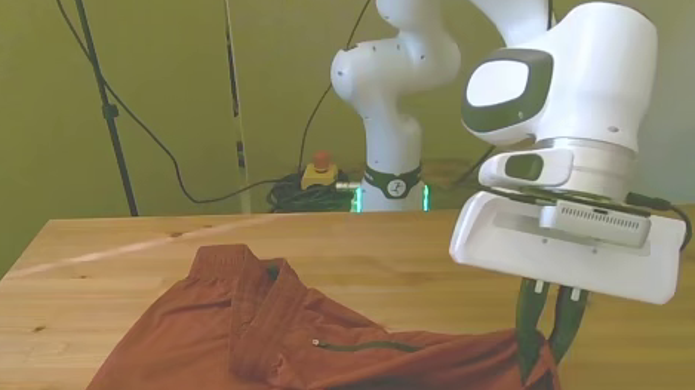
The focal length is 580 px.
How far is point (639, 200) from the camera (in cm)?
52.4
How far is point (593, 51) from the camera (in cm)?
49.9
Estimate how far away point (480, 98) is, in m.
0.567
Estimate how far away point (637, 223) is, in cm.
51.2
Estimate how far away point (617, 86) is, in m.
0.488
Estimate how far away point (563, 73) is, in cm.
51.7
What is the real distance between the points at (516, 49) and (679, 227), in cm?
21.8
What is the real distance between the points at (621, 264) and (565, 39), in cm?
20.9
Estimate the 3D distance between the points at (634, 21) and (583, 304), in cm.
24.6
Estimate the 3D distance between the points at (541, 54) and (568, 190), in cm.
13.2
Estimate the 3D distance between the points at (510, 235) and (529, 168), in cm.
6.1
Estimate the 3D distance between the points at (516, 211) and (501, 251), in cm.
3.9
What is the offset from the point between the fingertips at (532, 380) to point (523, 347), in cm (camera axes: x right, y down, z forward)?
-1.1, -3.1, -0.7
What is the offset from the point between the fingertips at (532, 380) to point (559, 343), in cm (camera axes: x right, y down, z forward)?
1.9, -3.6, -1.3
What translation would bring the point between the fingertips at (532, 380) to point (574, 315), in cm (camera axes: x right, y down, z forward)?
3.2, -6.2, -1.5
